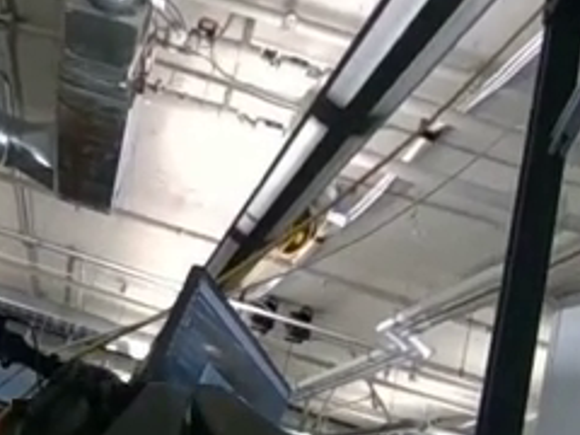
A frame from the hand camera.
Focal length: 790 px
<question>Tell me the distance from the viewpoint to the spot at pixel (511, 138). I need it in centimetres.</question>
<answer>roughly 303.1 cm</answer>
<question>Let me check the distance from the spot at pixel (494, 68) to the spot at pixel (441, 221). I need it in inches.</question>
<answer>roughly 42.6 in</answer>
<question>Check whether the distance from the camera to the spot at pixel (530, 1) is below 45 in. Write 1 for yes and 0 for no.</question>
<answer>0</answer>
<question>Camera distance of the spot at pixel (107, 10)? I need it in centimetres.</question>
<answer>roughly 250.1 cm</answer>
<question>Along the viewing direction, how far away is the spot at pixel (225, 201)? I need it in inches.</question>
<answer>roughly 155.3 in</answer>
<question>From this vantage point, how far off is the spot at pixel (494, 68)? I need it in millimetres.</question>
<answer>roughly 2689 mm</answer>
